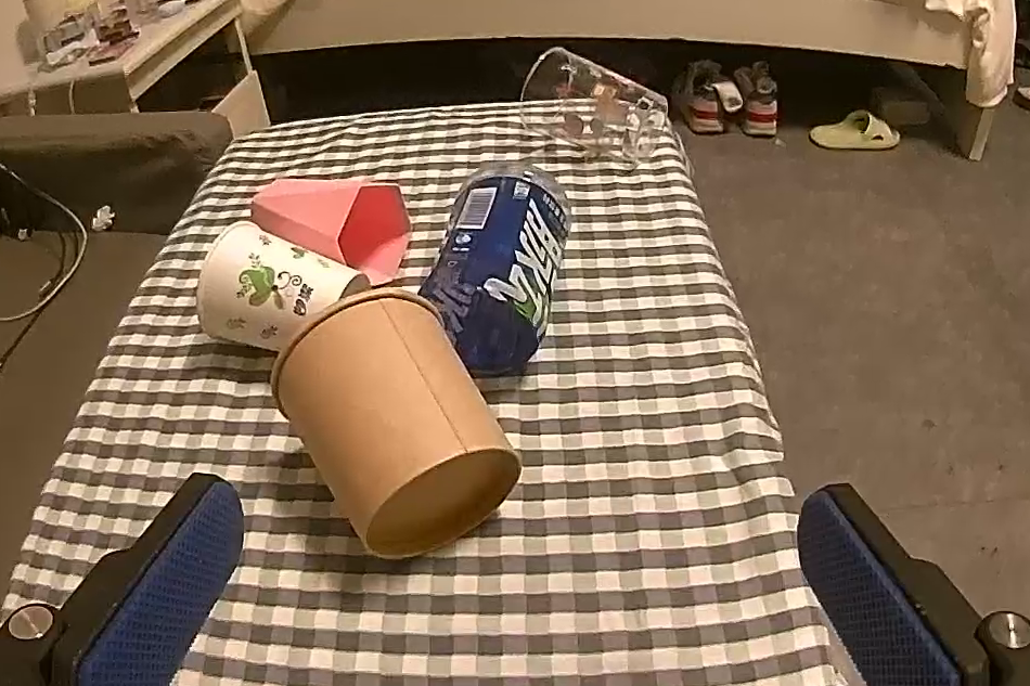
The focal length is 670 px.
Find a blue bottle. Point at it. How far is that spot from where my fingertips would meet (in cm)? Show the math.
Where the fingertips would meet: at (528, 474), depth ≈ 12.9 cm
Blue bottle: at (503, 273), depth ≈ 32.3 cm
Ahead = object depth - fingertip depth = 32.3 - 12.9 = 19.4 cm
Right of the fingertips ≈ -1.1 cm
Down from the fingertips ≈ -4.4 cm
Straight-line distance = √(ahead² + right² + down²) = √(19.4² + (-1.1)² + (-4.4)²) = 19.9 cm
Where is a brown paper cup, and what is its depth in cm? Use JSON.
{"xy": [395, 425], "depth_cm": 24.5}
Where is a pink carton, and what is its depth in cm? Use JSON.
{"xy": [340, 230], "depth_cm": 36.9}
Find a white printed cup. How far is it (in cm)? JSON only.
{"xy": [270, 300], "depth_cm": 33.2}
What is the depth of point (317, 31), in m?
1.425
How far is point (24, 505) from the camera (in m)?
0.512
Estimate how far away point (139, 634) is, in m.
0.070
